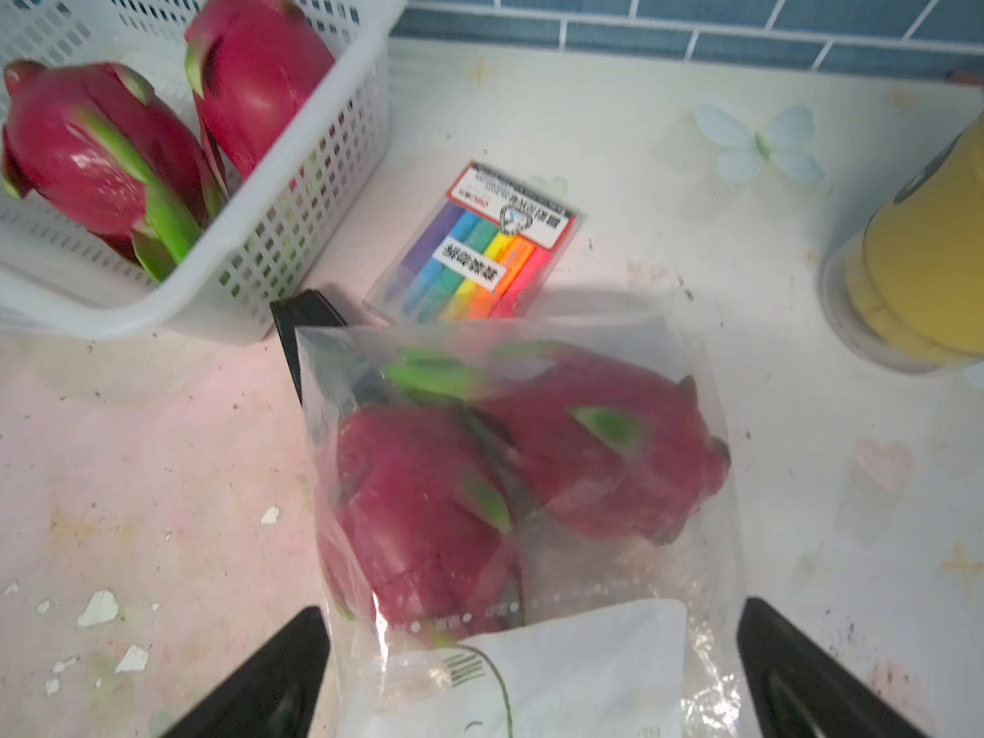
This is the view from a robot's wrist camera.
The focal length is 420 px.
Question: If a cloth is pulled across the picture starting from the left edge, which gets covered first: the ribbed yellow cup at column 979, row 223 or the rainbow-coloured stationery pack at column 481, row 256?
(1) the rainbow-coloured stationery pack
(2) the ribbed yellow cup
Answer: (1) the rainbow-coloured stationery pack

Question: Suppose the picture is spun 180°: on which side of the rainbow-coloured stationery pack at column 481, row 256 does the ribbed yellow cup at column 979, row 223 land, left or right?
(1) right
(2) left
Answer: (2) left

